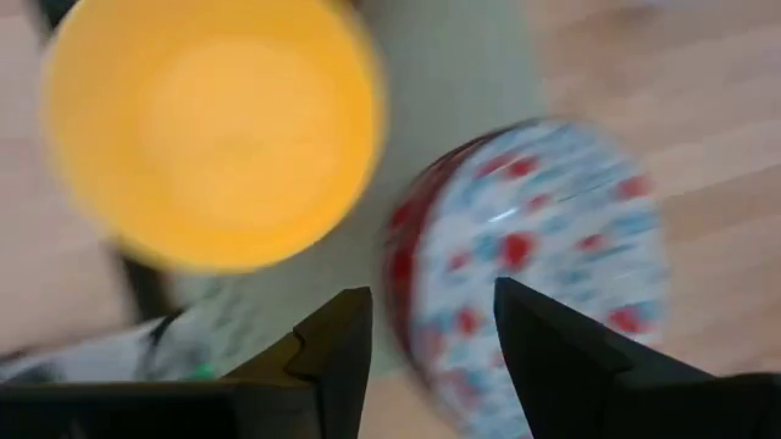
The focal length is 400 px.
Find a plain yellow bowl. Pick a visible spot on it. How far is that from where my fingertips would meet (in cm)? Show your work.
Where the fingertips would meet: at (430, 292), depth ≈ 11.0 cm
Plain yellow bowl: at (212, 115), depth ≈ 16.2 cm
Ahead = object depth - fingertip depth = 16.2 - 11.0 = 5.2 cm
Right of the fingertips ≈ -8.4 cm
Down from the fingertips ≈ -6.4 cm
Total distance = sqrt(ahead^2 + right^2 + down^2) = sqrt(5.2^2 + (-8.4)^2 + (-6.4)^2) = 11.8 cm
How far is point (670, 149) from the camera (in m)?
0.378
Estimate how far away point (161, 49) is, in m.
0.148
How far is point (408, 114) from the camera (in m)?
0.341
